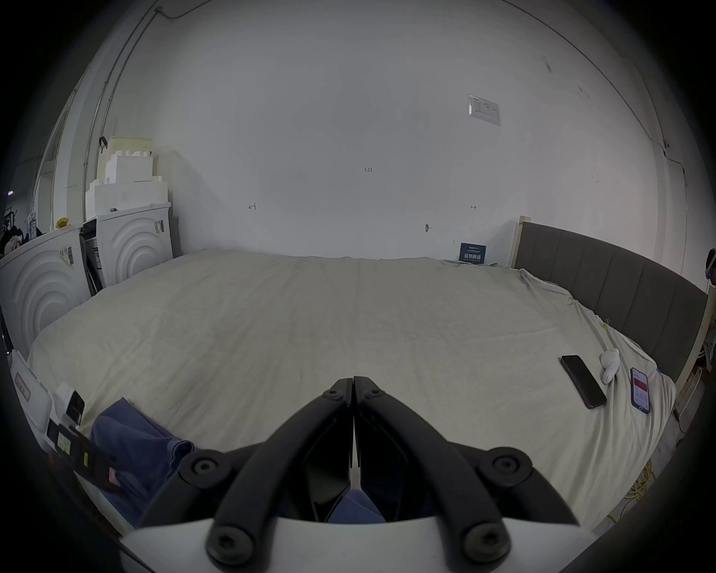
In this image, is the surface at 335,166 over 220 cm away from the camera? No
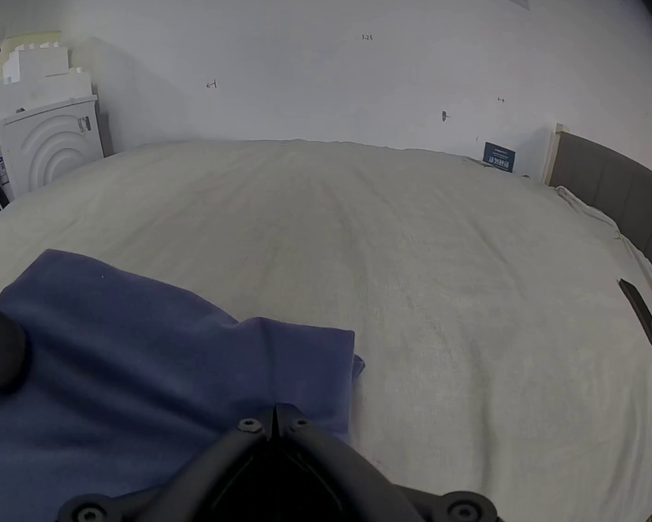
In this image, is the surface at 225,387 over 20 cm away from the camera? No
